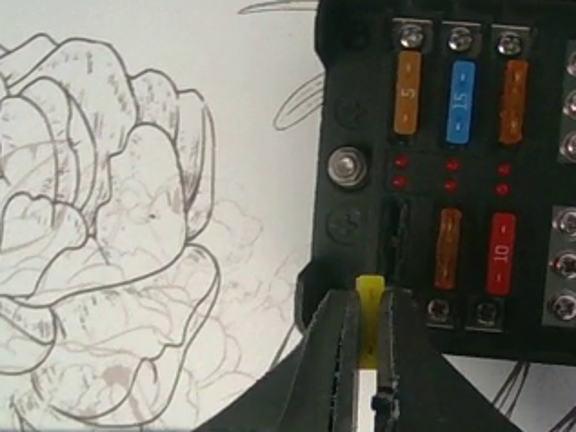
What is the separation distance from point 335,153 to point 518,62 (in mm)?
51

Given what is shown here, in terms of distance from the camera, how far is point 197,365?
0.696 feet

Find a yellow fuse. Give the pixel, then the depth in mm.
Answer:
(367, 302), 135 mm

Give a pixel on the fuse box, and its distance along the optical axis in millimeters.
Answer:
(498, 186), 169 millimeters

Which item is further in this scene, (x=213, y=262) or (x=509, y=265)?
(x=213, y=262)

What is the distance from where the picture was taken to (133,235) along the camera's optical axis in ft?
0.702

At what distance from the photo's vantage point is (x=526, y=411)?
19.5cm

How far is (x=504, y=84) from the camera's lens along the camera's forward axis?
0.163m

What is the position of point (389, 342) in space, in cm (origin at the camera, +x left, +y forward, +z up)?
(-1.6, 11.0, -2.0)

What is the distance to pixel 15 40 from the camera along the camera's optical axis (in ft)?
0.715

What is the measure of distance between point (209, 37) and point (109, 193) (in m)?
0.054

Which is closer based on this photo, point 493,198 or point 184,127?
point 493,198

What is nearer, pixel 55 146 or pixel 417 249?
pixel 417 249

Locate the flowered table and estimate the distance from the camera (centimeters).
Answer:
(46, 22), 21.6 centimeters

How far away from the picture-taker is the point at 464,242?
0.170 meters

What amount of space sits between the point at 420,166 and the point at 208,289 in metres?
0.075

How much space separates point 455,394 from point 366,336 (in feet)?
0.086

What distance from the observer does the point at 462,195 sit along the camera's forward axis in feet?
0.561

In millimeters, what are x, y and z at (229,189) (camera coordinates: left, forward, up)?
(16, 208, 7)

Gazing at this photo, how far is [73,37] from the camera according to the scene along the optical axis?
0.704ft
